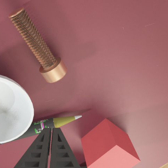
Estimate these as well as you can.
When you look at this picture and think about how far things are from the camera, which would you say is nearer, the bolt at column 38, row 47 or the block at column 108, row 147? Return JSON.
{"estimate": "bolt"}

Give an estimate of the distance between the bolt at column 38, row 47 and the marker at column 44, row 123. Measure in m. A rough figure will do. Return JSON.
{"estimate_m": 0.12}

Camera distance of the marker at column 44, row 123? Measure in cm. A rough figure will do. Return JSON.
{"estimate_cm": 34}

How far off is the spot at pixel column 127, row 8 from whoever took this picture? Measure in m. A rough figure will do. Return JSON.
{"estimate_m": 0.28}

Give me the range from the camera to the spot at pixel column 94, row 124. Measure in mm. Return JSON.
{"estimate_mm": 371}

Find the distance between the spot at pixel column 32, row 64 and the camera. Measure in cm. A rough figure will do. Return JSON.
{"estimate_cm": 30}

